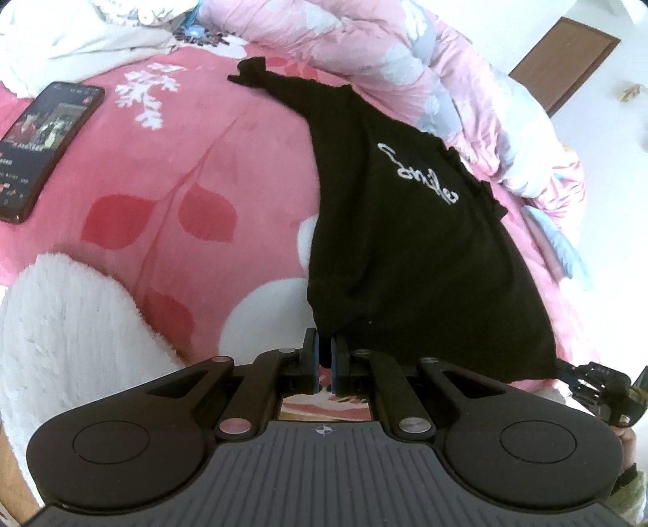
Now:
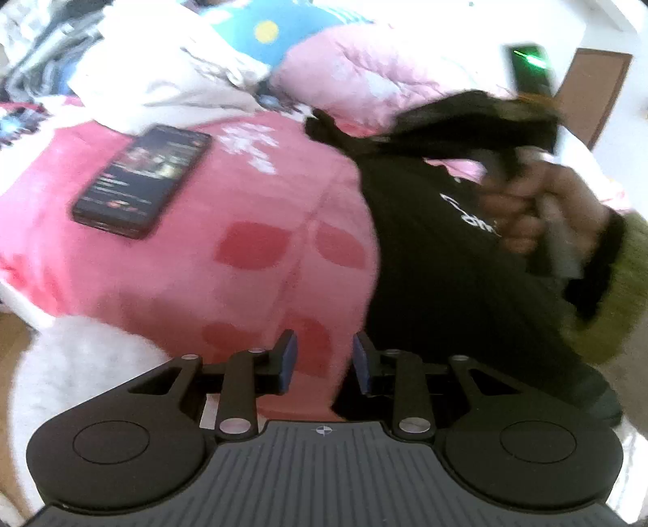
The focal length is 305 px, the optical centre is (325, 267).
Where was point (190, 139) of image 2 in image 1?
[82, 96]
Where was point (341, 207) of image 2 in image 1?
[224, 163]
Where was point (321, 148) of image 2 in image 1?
[230, 89]
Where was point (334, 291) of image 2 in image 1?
[193, 267]
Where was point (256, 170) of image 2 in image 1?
[141, 125]
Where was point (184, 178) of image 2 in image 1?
[63, 146]
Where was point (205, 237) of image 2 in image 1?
[73, 215]
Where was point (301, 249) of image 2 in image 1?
[162, 222]
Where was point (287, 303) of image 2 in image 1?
[145, 281]
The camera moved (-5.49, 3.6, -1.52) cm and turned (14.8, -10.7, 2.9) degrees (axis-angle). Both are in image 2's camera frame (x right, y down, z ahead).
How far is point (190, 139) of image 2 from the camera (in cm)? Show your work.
Match in image 1: (82, 96)
Lens distortion: too large to triangulate
Depth by eye ~ 26.0 cm
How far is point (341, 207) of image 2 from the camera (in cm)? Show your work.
Match in image 1: (224, 163)
Lens distortion: too large to triangulate
Depth by eye ~ 27.4 cm
